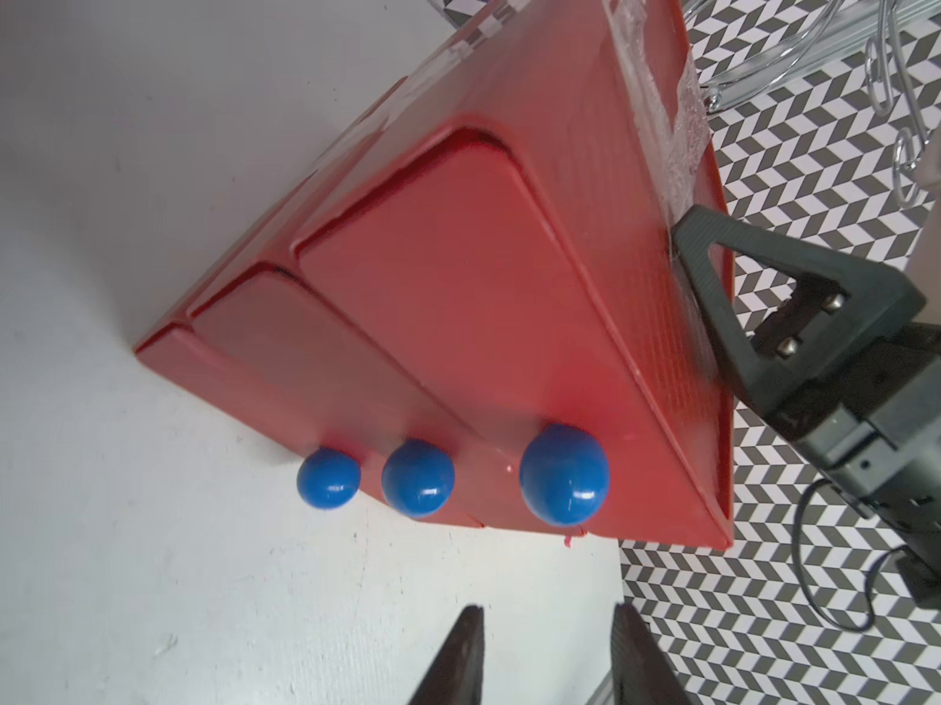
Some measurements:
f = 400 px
What does the top blue knob measure across?
Answer: approx. 2.9 cm
How far does the camera sit from the top blue knob?
Answer: approx. 12.4 cm
